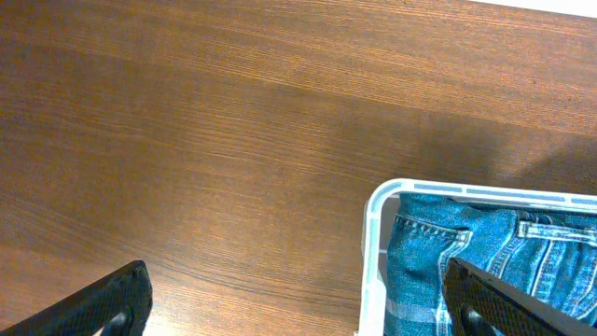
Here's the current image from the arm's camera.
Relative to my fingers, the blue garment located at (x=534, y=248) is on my right.
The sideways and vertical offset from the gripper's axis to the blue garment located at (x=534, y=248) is 20.6cm right and 10.6cm down.
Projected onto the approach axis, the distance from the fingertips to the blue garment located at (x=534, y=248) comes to 13.4cm.
